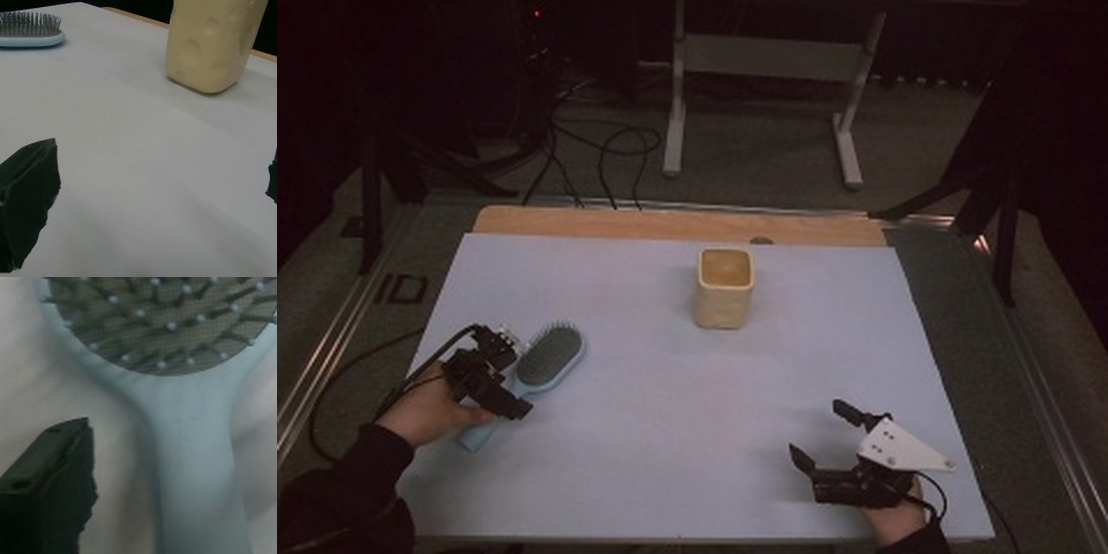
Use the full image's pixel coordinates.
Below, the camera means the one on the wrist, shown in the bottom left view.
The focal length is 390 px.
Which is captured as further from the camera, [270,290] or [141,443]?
[141,443]

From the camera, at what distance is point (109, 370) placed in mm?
91

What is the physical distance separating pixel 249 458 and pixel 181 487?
0.038m

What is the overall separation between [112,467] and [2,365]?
0.153 ft

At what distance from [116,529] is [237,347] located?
2.71 inches

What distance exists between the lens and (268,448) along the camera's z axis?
11.8 centimetres

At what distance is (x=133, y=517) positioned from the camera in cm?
12.1

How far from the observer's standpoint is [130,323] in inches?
3.45

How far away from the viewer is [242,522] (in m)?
0.089

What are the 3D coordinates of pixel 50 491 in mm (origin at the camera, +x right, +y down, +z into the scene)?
(-16, 14, 71)

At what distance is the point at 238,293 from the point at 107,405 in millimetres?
55

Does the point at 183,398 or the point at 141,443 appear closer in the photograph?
the point at 183,398

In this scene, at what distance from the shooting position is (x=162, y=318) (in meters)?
0.086

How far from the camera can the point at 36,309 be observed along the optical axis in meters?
0.123

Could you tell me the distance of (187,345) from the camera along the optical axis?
0.087 meters

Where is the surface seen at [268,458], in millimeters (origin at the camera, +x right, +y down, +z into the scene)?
(41, 14, 118)

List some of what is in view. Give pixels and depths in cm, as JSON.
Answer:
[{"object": "pale blue plastic paddle hairbrush", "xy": [185, 398], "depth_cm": 9.0}]

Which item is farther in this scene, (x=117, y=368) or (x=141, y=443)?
(x=141, y=443)
